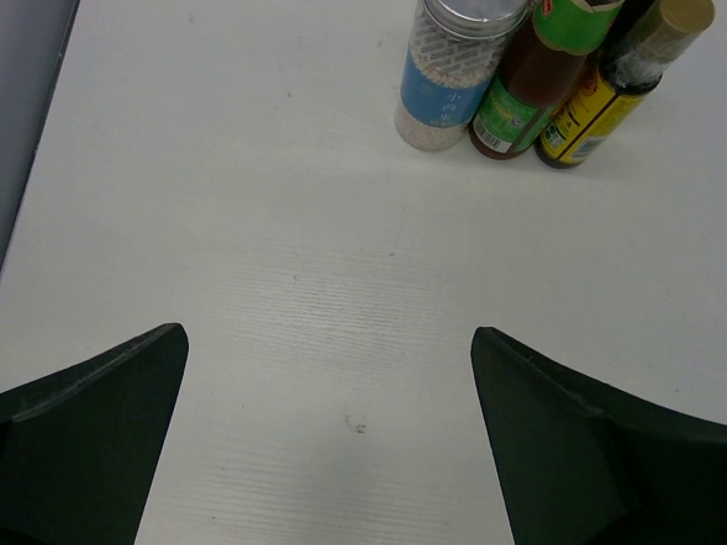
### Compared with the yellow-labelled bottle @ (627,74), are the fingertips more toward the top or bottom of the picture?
bottom

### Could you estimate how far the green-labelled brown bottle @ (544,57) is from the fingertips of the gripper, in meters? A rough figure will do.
0.22 meters

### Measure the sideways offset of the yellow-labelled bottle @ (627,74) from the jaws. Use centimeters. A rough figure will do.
16 centimeters right

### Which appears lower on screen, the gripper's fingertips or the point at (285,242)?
the gripper's fingertips

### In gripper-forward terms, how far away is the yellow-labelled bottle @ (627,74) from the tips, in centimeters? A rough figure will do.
18 centimeters

